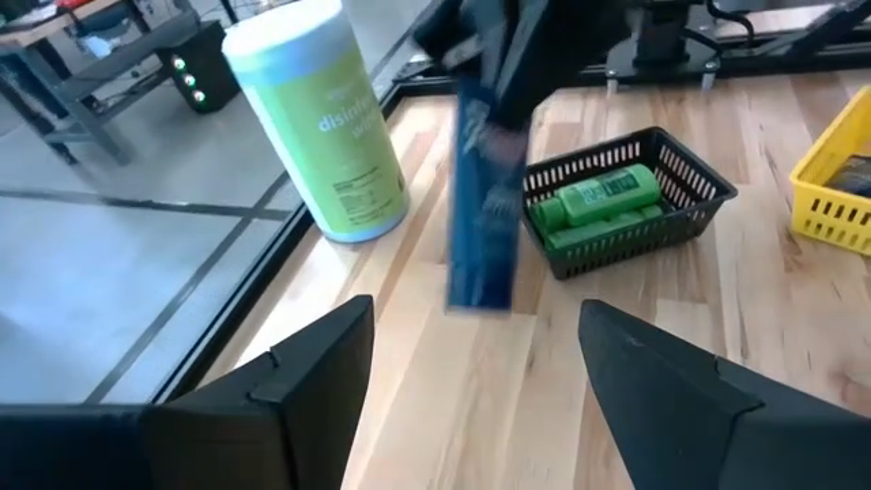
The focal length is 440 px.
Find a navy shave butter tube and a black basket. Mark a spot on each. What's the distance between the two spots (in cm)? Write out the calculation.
Navy shave butter tube: at (491, 143), depth ≈ 19.3 cm
Black basket: at (697, 191), depth ≈ 36.5 cm
Offset across the image ≈ 19.2 cm
Depth offset = 36.5 - 19.3 = 17.2 cm
Distance = √(offset across the image² + depth offset²) = √(19.2² + 17.2²) = 25.8 cm
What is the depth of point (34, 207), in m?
3.017
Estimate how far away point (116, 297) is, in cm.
206.9
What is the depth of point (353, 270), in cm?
44.7
